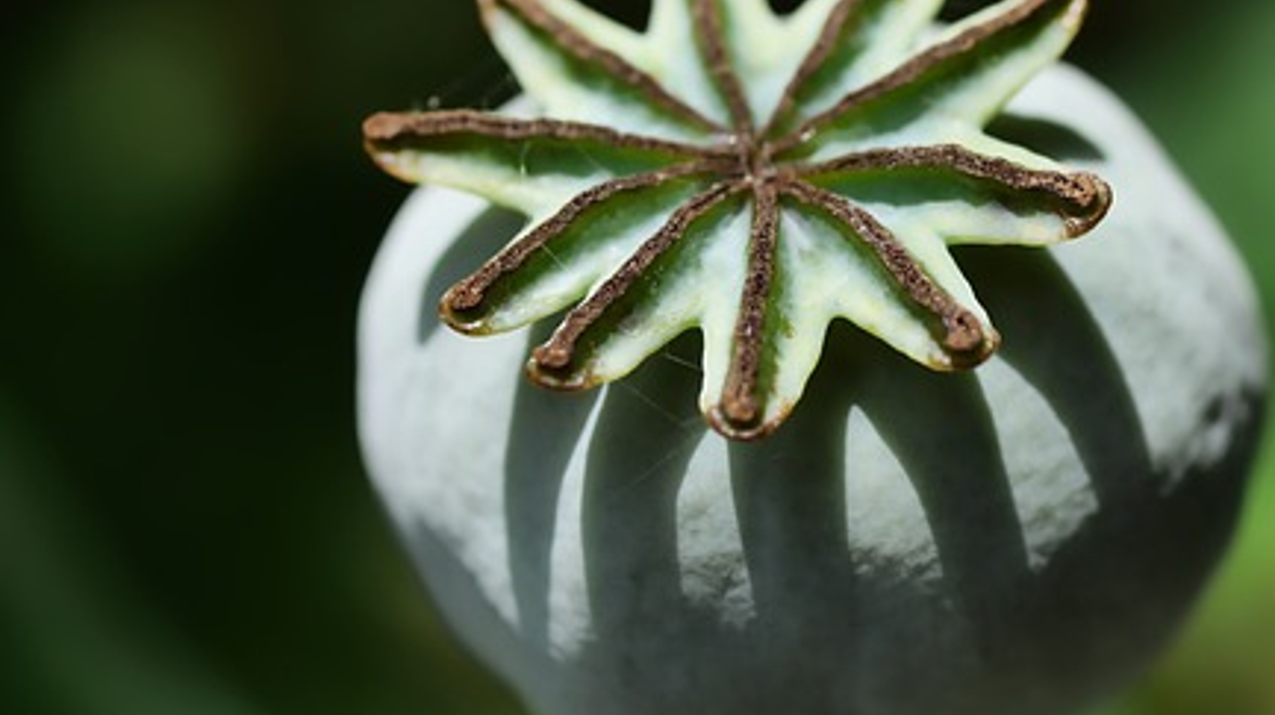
From this vantage point, how far off is the star-shaped stigma disc at [749, 163]? Report lengths in centimetres. Tell me briefly.

Depth: 15.0 cm.

From this vantage point, how far off is the poppy seed pod at [775, 472]? Report lengths in centimetres. Tell me briefly.

Depth: 14.9 cm.

